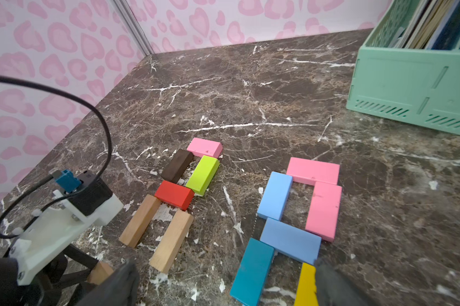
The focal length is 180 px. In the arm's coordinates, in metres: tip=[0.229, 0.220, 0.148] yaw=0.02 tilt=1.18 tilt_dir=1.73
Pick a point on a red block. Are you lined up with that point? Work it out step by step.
Red block: at (174, 194)
Going straight down, the gripper lands at: (266, 300)
Error right in the image ≈ -0.123 m
Error up in the image ≈ 0.129 m
Image right, in the arm's axes = (cos(yaw), sin(yaw)) = (cos(0.02), sin(0.02)) = (1.000, 0.020)
Image up, in the arm's axes = (-sin(yaw), cos(yaw)) = (-0.020, 1.000)
Move = error right × image right + error up × image up = -0.123 × (1.000, 0.020) + 0.129 × (-0.020, 1.000) = (-0.126, 0.127) m
Goal = tip + move = (0.229, 0.220) + (-0.126, 0.127) = (0.103, 0.347) m
Distance to move = √((-0.126)² + 0.127²) = 0.179 m
Lined up (within 0.02 m)? 0.179 ≥ 0.02, so no
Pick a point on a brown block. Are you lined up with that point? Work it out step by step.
Brown block: at (177, 165)
Going straight down, the gripper lands at: (266, 300)
Error right in the image ≈ -0.127 m
Error up in the image ≈ 0.184 m
Image right, in the arm's axes = (cos(yaw), sin(yaw)) = (cos(0.02), sin(0.02)) = (1.000, 0.020)
Image up, in the arm's axes = (-sin(yaw), cos(yaw)) = (-0.020, 1.000)
Move = error right × image right + error up × image up = -0.127 × (1.000, 0.020) + 0.184 × (-0.020, 1.000) = (-0.131, 0.181) m
Goal = tip + move = (0.229, 0.220) + (-0.131, 0.181) = (0.098, 0.401) m
Distance to move = √((-0.131)² + 0.181²) = 0.223 m
Lined up (within 0.02 m)? 0.223 ≥ 0.02, so no
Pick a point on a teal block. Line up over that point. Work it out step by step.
Teal block: at (252, 273)
Going straight down, the gripper lands at: (266, 300)
Error right in the image ≈ -0.010 m
Error up in the image ≈ 0.021 m
Image right, in the arm's axes = (cos(yaw), sin(yaw)) = (cos(0.02), sin(0.02)) = (1.000, 0.020)
Image up, in the arm's axes = (-sin(yaw), cos(yaw)) = (-0.020, 1.000)
Move = error right × image right + error up × image up = -0.010 × (1.000, 0.020) + 0.021 × (-0.020, 1.000) = (-0.010, 0.021) m
Goal = tip + move = (0.229, 0.220) + (-0.010, 0.021) = (0.219, 0.241) m
Distance to move = √((-0.010)² + 0.021²) = 0.023 m
Lined up to begin with (within 0.02 m)? 0.023 ≥ 0.02, so no
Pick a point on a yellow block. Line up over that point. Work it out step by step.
Yellow block: at (306, 296)
Going straight down, the gripper lands at: (266, 300)
Error right in the image ≈ 0.040 m
Error up in the image ≈ 0.001 m
Image right, in the arm's axes = (cos(yaw), sin(yaw)) = (cos(0.02), sin(0.02)) = (1.000, 0.020)
Image up, in the arm's axes = (-sin(yaw), cos(yaw)) = (-0.020, 1.000)
Move = error right × image right + error up × image up = 0.040 × (1.000, 0.020) + 0.001 × (-0.020, 1.000) = (0.040, 0.002) m
Goal = tip + move = (0.229, 0.220) + (0.040, 0.002) = (0.269, 0.222) m
Distance to move = √(0.040² + 0.002²) = 0.040 m
Lined up to begin with (within 0.02 m)? 0.040 ≥ 0.02, so no
